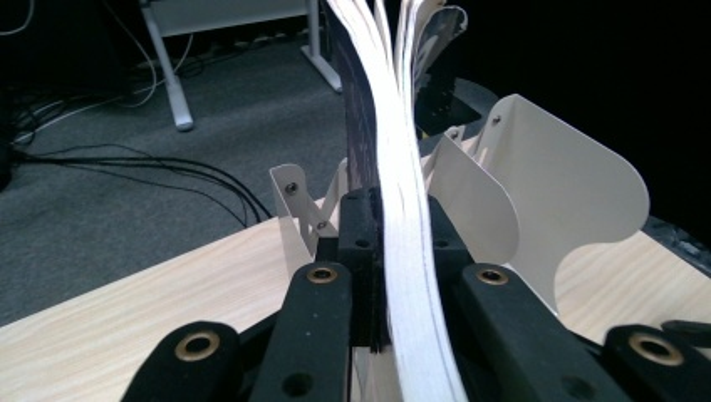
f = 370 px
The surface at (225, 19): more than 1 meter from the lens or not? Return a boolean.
True

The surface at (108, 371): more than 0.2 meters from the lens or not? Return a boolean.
True

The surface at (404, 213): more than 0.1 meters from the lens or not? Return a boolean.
False

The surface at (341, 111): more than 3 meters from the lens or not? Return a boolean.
False

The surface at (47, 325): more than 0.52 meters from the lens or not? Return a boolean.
False

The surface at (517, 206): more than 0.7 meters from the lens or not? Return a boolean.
False

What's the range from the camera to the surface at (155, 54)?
1.861 meters

